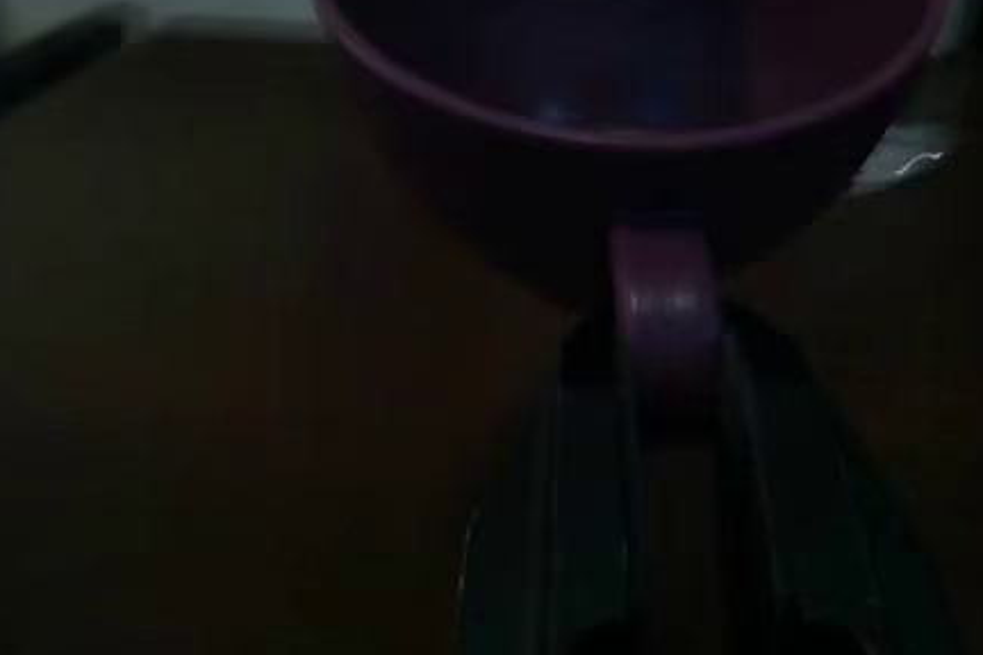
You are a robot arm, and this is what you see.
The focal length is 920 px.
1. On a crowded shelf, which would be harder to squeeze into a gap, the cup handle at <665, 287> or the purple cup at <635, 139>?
the purple cup
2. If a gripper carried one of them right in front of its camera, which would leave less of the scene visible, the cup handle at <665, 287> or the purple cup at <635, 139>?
the purple cup
